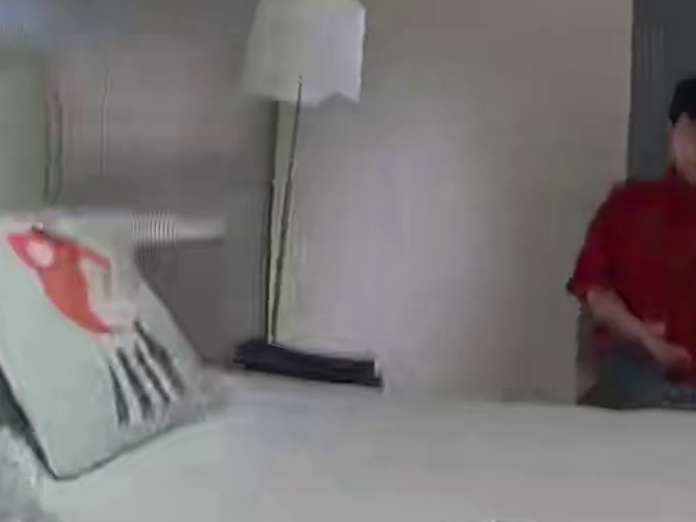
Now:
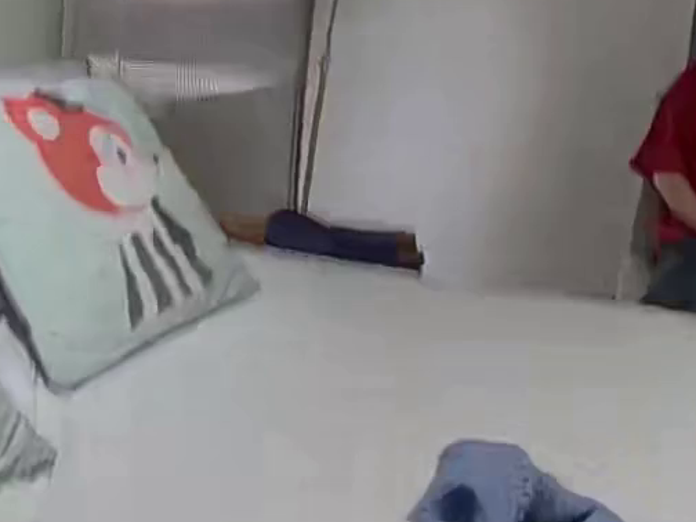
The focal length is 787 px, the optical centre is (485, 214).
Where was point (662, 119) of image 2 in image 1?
[591, 240]
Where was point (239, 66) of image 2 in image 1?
[208, 214]
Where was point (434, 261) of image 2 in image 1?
[393, 381]
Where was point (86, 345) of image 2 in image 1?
[80, 442]
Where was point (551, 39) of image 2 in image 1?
[496, 172]
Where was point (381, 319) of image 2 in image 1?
[347, 424]
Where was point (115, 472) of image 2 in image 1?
out of view
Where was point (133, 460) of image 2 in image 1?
out of view
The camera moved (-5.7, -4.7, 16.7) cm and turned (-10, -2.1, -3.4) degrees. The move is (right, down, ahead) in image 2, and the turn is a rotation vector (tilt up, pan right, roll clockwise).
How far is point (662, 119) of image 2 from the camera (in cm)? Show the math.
Match in image 1: (591, 240)
Lens distortion: small
Corrected for the turn = (591, 240) rotated by (10, 2.1, 3.4) degrees = (624, 109)
Parallax in x = 624 - 662 = -38 px
Pixels from centre = 624 - 485 = 139 px
Depth = (focal length * move right - pixels from centre * move ahead) / parallax = (787 * (-5.7) - 139 * 16.7) / (-38) = (-4485.9 - 2321.3) / (-38) = -6807.2 / (-38) = 179.1 cm
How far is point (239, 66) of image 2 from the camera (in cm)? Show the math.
Match in image 1: (208, 214)
Lens distortion: too large to triangulate
Depth ~ 226.1 cm
